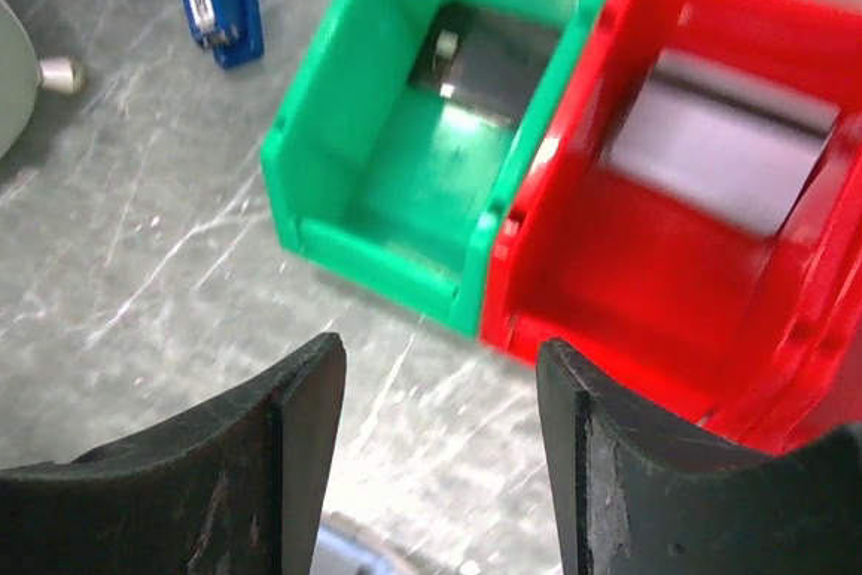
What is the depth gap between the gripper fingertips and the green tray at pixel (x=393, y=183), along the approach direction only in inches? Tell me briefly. That'd be 6.8 inches.
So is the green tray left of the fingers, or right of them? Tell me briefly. From what I can see, left.
